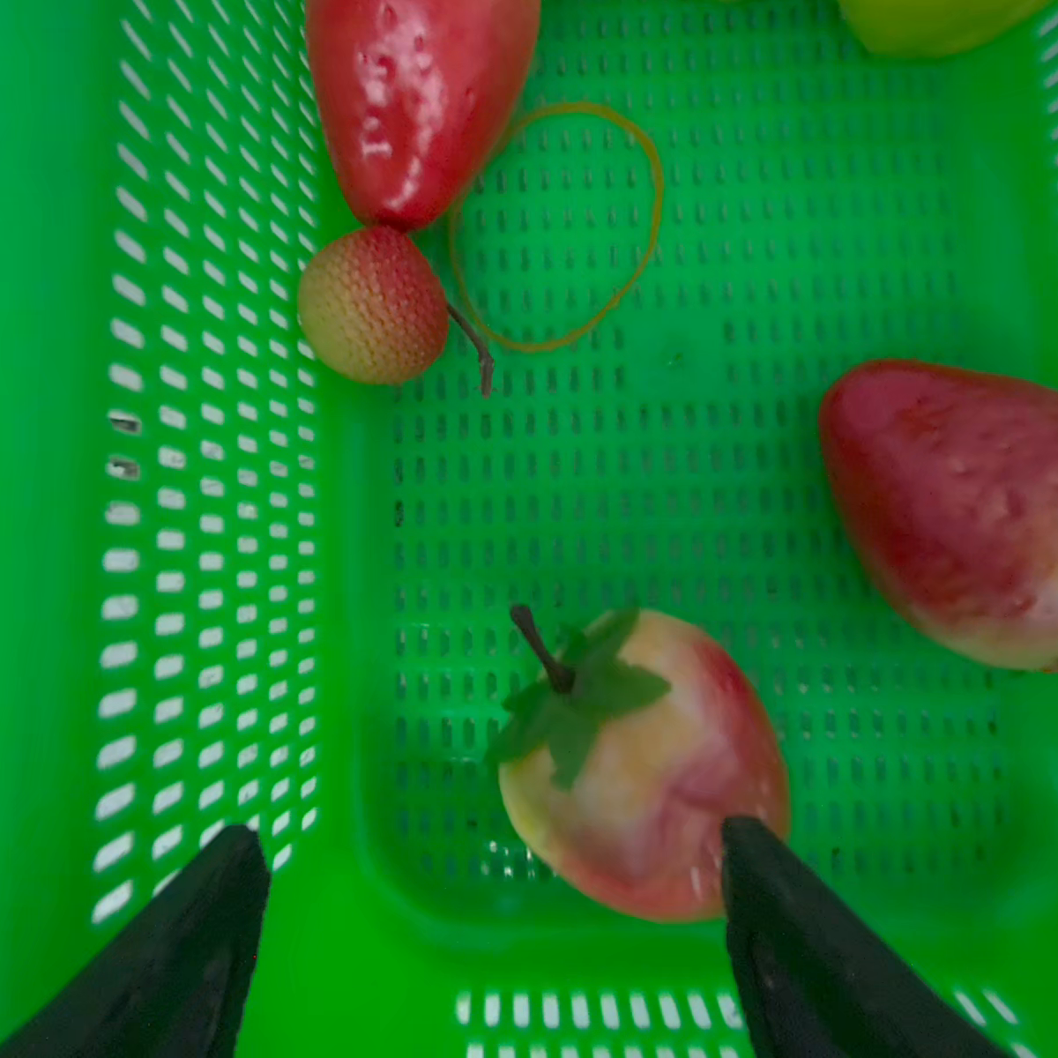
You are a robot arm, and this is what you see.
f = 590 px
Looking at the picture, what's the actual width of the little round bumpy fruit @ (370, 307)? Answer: I'd estimate 3.6 centimeters.
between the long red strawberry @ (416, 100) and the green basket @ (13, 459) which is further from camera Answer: Probably the long red strawberry.
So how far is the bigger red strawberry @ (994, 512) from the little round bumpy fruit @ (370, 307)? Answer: Straight line: 14.7 centimeters.
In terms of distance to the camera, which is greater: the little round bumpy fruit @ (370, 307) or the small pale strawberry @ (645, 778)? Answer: It would be the little round bumpy fruit.
